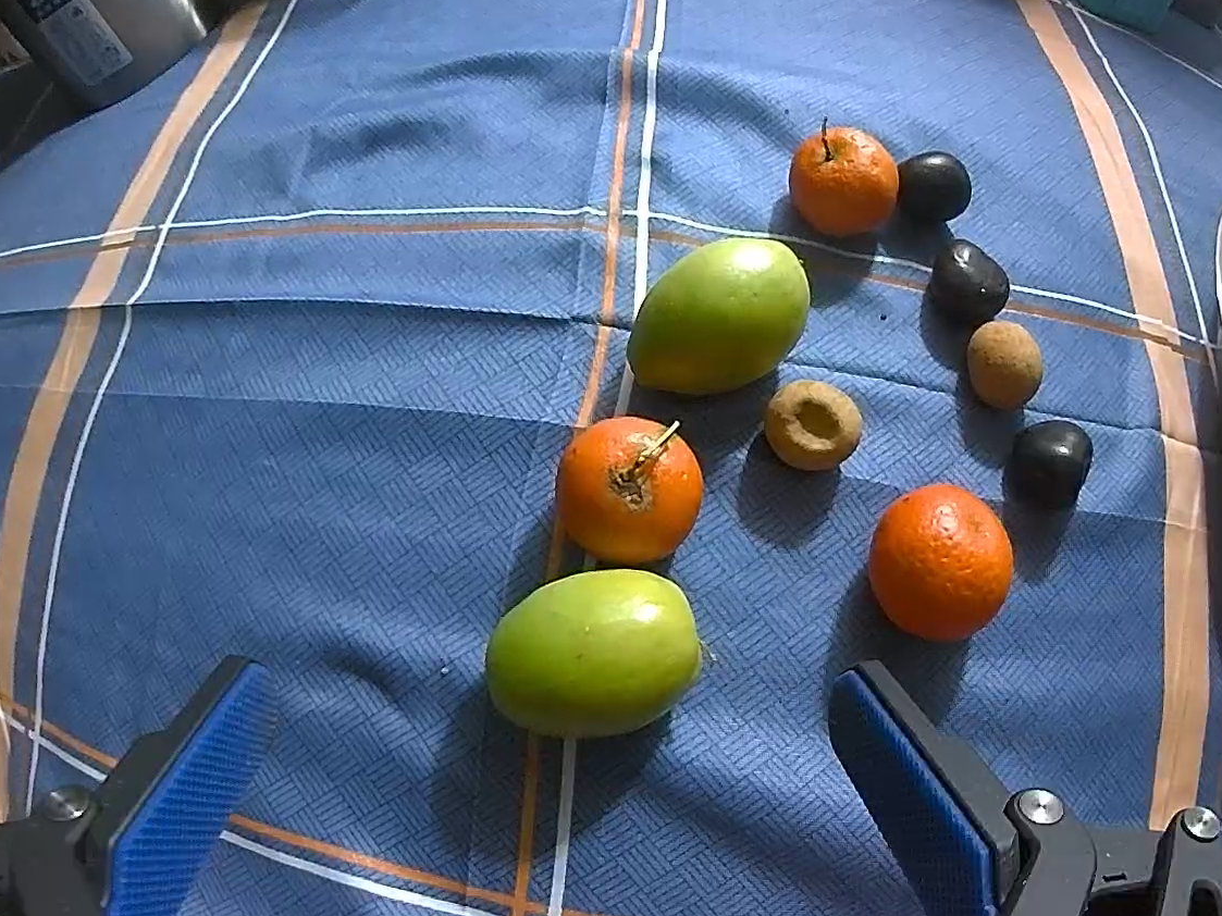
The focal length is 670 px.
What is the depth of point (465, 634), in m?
0.181
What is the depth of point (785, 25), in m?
0.233
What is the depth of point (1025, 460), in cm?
15.9
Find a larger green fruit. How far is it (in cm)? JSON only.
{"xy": [718, 316], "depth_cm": 16.3}
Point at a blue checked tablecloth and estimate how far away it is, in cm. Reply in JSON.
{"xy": [341, 375], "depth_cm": 20.9}
